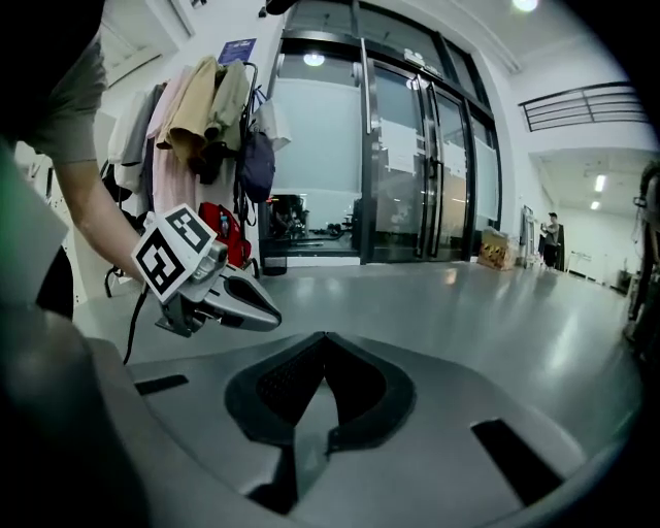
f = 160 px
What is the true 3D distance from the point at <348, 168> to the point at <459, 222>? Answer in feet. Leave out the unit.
5.4
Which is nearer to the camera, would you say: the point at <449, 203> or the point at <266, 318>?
point at <266, 318>
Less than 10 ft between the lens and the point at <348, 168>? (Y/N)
Y
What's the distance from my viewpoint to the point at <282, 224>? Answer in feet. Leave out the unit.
4.6
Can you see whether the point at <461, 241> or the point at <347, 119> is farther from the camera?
point at <461, 241>
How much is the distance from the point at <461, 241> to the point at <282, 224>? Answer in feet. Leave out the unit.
7.6
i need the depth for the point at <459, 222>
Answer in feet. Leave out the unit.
5.5
